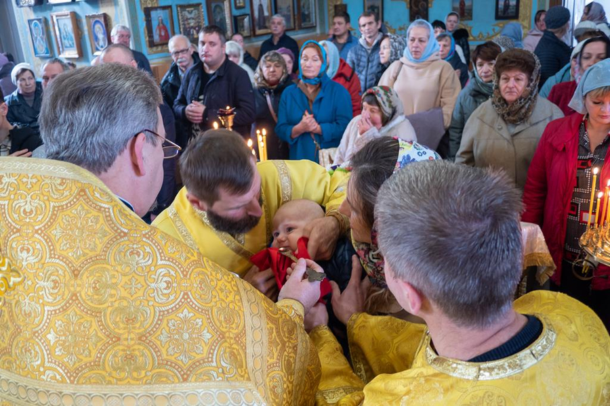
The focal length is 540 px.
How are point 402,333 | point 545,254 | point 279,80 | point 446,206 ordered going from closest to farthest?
point 446,206, point 402,333, point 545,254, point 279,80

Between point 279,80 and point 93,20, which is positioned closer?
point 279,80

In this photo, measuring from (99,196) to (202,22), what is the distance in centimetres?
800

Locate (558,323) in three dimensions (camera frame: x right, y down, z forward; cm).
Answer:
(56, 27, 119)

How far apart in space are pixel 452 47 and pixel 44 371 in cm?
622

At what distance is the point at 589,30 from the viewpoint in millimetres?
4734

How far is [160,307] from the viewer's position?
1199 millimetres

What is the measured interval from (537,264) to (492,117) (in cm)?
122

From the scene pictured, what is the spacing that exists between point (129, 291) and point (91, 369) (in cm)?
18

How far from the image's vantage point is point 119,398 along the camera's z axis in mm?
1185

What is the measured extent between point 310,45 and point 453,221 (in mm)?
3995

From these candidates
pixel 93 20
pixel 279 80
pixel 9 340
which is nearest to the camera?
pixel 9 340

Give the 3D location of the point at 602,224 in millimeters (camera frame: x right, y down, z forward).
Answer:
(1159, 86, 2092)

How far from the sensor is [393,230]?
1092 mm

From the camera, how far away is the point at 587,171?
265cm

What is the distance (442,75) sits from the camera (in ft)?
15.4

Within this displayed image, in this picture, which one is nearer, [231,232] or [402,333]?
[402,333]

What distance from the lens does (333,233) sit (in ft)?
6.70

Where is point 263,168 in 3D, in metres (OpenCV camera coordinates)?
(-0.19, -0.16, 2.43)

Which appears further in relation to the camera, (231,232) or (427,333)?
(231,232)

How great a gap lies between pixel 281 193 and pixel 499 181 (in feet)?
4.59

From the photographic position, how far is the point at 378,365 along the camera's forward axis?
158 centimetres

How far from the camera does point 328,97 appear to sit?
460cm
